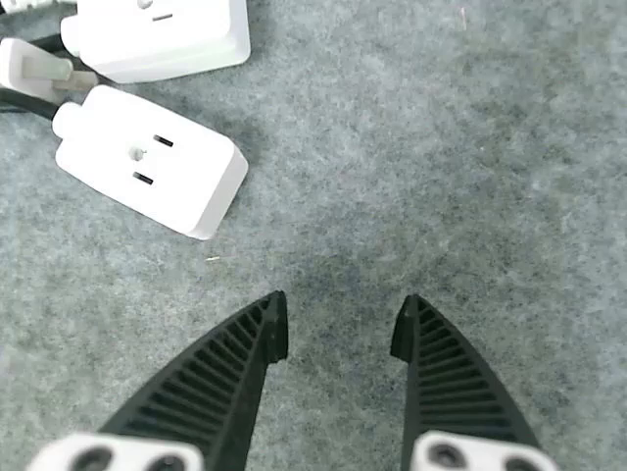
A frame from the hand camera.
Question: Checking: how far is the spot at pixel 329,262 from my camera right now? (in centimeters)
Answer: Roughly 14.1 centimetres.

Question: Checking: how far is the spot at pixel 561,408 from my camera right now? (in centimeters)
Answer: Roughly 13.1 centimetres.

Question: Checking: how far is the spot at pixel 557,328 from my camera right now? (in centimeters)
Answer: Roughly 13.5 centimetres.

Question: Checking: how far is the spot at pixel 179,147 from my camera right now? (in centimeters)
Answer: Roughly 13.0 centimetres.

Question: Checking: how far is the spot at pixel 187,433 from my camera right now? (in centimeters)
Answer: Roughly 8.2 centimetres.

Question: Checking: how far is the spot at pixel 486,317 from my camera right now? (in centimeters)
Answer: Roughly 13.6 centimetres.

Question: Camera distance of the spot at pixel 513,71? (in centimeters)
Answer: Roughly 14.8 centimetres.

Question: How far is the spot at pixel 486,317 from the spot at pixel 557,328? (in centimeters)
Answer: Roughly 2.1 centimetres.

